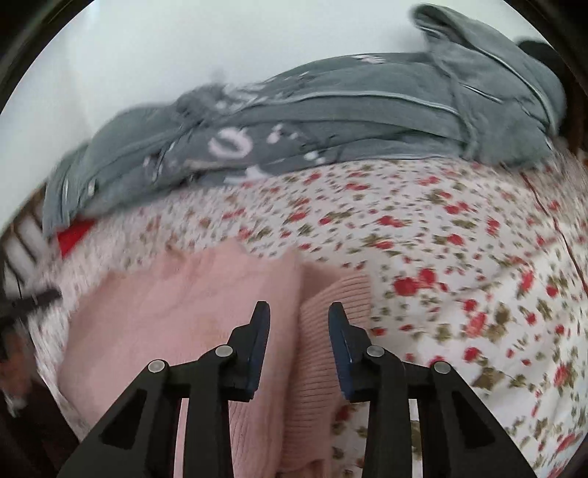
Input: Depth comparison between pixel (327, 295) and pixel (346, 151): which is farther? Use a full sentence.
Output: Measured from the camera, the farther of pixel (327, 295) and pixel (346, 151) is pixel (346, 151).
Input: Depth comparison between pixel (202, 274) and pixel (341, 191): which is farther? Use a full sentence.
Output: Measured from the camera, the farther of pixel (202, 274) and pixel (341, 191) is pixel (341, 191).
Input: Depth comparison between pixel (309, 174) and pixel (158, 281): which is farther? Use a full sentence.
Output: Measured from the camera, the farther of pixel (309, 174) and pixel (158, 281) is pixel (309, 174).
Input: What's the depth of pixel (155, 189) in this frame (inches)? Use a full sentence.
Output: Pixel (155, 189) sits 20.7 in from the camera.
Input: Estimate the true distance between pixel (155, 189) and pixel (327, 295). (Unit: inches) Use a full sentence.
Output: The distance separating pixel (155, 189) and pixel (327, 295) is roughly 23.4 in.
